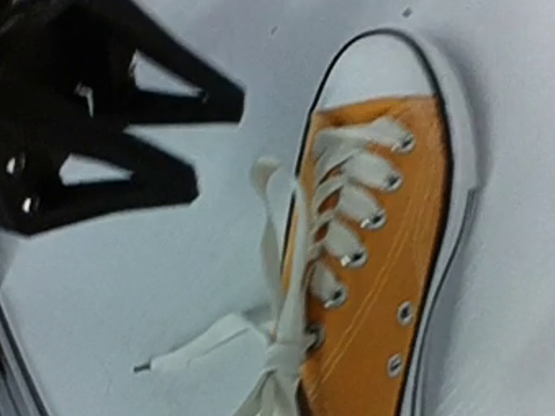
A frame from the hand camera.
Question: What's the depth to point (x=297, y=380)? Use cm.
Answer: 18.5

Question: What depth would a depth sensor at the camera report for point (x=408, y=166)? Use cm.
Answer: 21.6

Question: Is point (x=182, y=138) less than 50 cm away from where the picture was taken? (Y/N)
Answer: Y

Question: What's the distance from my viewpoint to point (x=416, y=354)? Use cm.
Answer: 21.8

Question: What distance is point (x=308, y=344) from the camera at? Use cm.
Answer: 19.2

